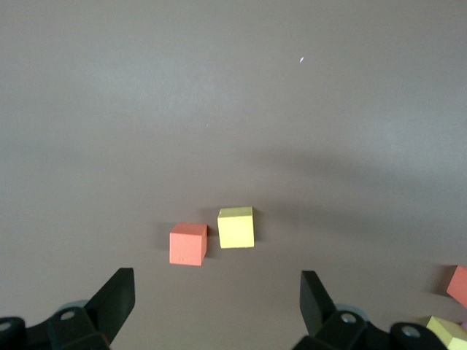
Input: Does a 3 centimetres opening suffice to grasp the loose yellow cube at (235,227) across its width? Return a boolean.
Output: False
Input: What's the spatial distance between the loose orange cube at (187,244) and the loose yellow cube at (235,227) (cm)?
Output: My estimate is 9.4 centimetres.
